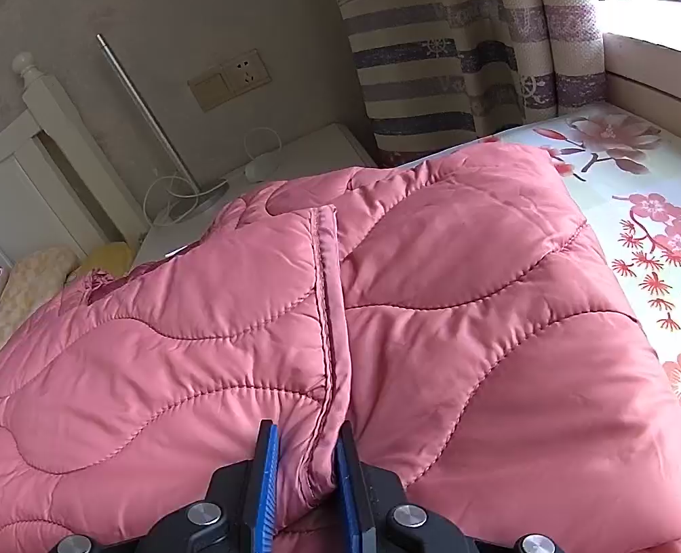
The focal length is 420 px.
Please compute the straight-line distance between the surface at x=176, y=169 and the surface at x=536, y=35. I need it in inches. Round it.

approx 35 in

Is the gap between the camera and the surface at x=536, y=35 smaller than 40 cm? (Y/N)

Y

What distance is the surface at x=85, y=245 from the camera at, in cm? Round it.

Around 99 cm.

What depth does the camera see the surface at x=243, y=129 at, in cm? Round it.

Close to 95 cm.

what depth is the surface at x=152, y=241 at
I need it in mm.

Close to 866 mm.

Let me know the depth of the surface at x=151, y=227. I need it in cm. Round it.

95 cm or so.

